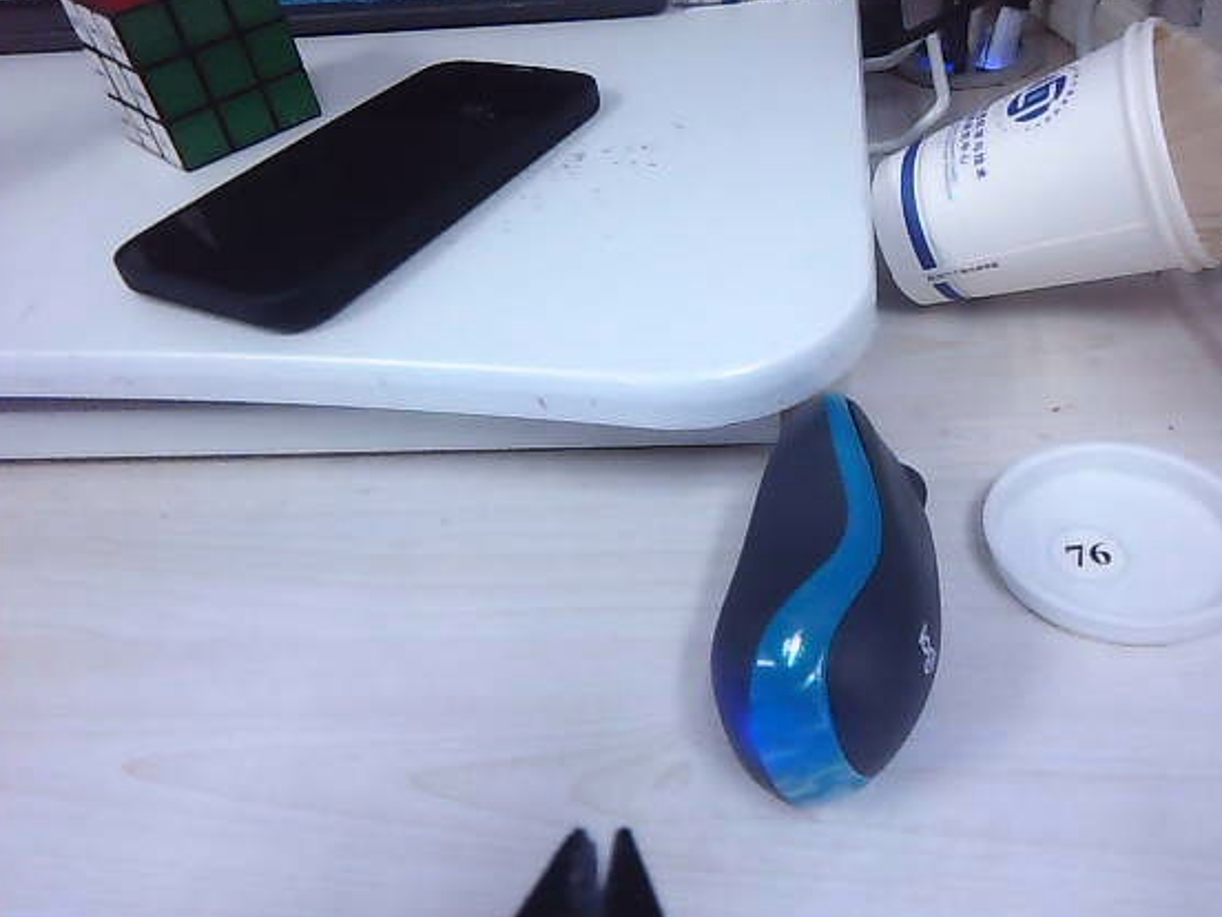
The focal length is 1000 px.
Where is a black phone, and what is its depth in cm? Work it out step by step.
Position in the image: (359, 182)
Edge pixels: (179, 307), (581, 73)
Apparent size = √((581 - 179)² + (307 - 73)²) = 465 px
Real size ≈ 16.4 cm
Depth = focal length · real size / apparent size = 1000 · 16.4 / 465 = 35.3 cm
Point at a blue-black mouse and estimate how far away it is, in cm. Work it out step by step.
Position in the image: (833, 605)
Edge pixels: (779, 798), (887, 449)
Apparent size = √((887 - 779)² + (798 - 449)²) = 365 px
Real size ≈ 7.9 cm
Depth = focal length · real size / apparent size = 1000 · 7.9 / 365 = 21.6 cm
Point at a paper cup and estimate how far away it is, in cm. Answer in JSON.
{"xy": [1043, 162], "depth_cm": 29.4}
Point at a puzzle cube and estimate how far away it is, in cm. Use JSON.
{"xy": [191, 54], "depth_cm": 35.9}
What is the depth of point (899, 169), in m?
0.328
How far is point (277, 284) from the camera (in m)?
0.287
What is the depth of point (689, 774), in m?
0.234
